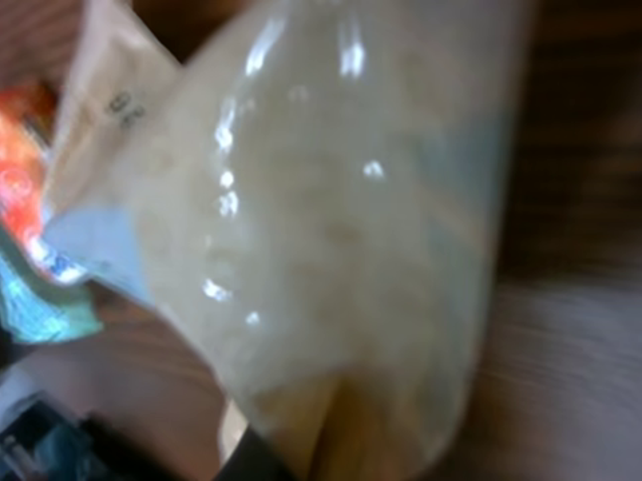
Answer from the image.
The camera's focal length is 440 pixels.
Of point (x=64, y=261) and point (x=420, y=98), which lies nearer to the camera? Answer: point (x=420, y=98)
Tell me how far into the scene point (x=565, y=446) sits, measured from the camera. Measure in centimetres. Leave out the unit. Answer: 10.5
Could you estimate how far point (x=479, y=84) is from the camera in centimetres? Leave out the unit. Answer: 7.6
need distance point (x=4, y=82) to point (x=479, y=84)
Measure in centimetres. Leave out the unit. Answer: 20.2
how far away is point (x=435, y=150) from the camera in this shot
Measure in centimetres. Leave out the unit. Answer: 8.2
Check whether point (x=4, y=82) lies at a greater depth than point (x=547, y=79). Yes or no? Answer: yes
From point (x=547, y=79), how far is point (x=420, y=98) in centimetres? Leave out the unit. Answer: 2.1
